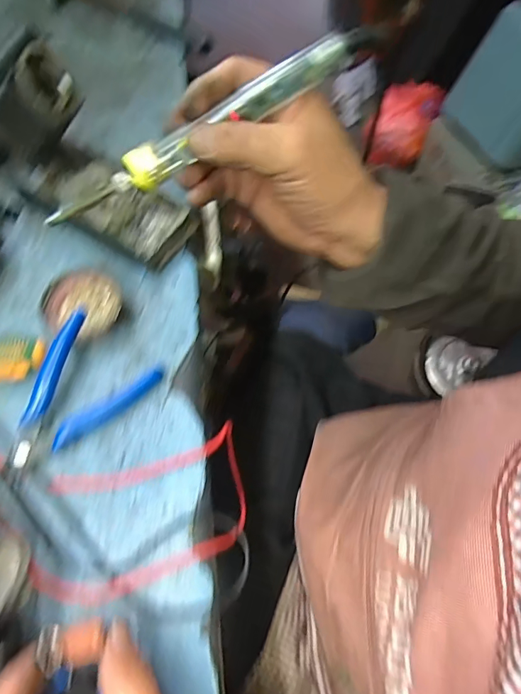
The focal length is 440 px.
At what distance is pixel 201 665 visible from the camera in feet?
0.85

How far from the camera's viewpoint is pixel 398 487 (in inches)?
12.01

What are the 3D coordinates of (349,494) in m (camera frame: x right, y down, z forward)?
(0.071, 0.117, 0.350)

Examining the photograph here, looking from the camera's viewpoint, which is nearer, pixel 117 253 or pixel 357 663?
pixel 357 663

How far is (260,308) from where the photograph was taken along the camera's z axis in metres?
0.75

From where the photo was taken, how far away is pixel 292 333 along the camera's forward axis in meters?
0.61

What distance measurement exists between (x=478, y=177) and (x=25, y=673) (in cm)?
145.6

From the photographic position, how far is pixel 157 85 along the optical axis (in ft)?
1.64

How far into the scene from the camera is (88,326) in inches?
14.05

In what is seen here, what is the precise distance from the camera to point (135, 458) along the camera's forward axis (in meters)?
0.31

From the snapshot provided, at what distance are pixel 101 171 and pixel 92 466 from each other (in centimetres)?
27.2

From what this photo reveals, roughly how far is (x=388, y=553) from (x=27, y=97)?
0.39 m

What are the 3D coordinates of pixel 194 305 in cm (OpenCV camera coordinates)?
(-5.6, -3.5, 37.6)

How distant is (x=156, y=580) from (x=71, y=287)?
233mm

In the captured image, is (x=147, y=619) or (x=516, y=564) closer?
(x=516, y=564)

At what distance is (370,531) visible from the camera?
1.020ft

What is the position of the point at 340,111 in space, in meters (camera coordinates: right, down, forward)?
(0.331, -0.975, 1.831)

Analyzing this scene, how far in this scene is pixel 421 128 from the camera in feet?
4.97

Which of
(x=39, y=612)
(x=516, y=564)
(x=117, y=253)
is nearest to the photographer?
(x=516, y=564)

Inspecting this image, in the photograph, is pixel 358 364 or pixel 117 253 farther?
pixel 358 364

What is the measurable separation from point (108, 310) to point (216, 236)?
14.4 cm

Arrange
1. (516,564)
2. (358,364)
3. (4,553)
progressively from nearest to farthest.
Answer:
(516,564)
(4,553)
(358,364)

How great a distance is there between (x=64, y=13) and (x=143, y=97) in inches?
8.13
